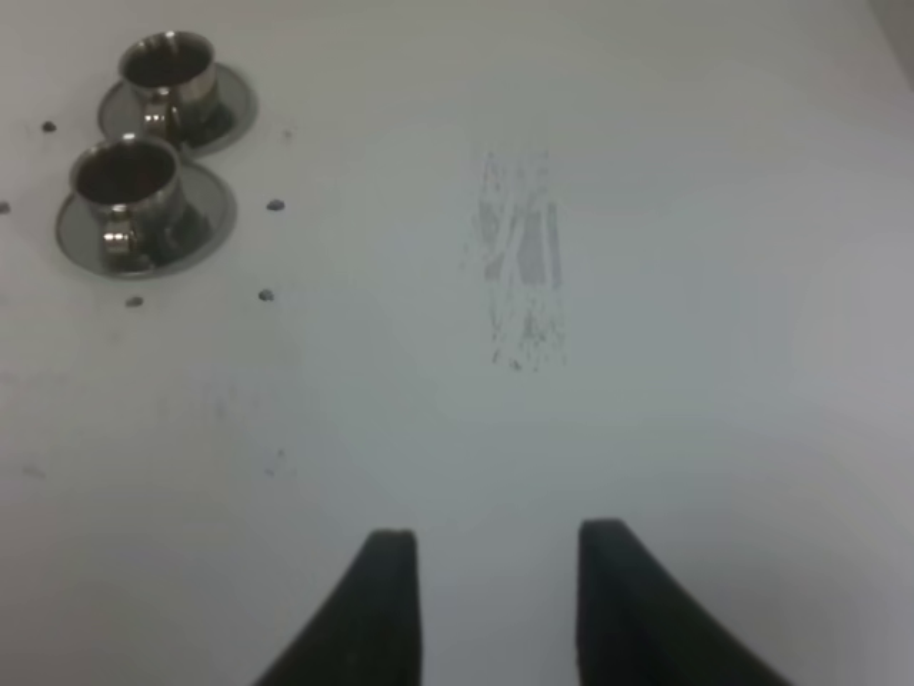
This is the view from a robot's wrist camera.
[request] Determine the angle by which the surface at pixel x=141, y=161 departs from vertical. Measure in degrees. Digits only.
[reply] 60
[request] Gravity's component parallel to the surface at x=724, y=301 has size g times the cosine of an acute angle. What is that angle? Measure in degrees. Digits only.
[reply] 90
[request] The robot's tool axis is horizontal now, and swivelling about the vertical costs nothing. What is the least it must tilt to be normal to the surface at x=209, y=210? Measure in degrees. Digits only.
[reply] 68
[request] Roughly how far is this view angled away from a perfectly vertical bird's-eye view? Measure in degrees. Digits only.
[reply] 37
